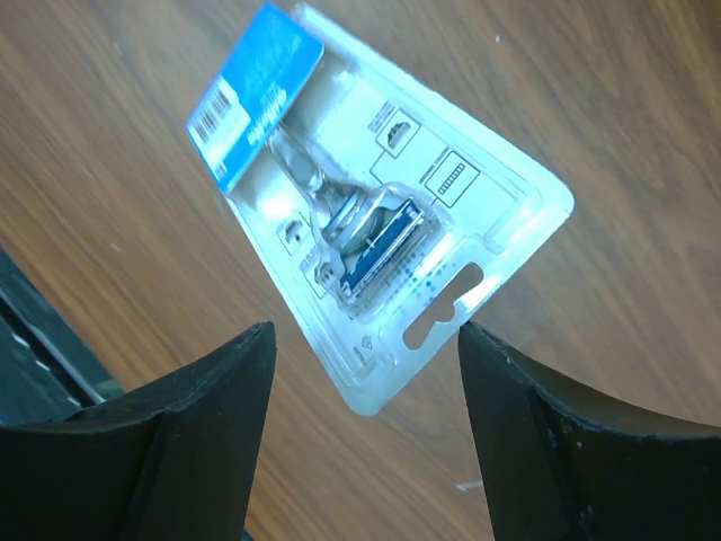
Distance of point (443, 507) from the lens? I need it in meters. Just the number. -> 0.321
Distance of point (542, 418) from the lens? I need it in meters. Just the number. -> 0.077
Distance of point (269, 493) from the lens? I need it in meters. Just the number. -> 0.333
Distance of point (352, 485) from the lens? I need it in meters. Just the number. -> 0.324
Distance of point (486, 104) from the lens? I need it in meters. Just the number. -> 0.247
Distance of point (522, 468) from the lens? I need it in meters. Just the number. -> 0.087
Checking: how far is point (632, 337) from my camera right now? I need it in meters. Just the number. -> 0.274
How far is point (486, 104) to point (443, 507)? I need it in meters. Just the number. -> 0.275
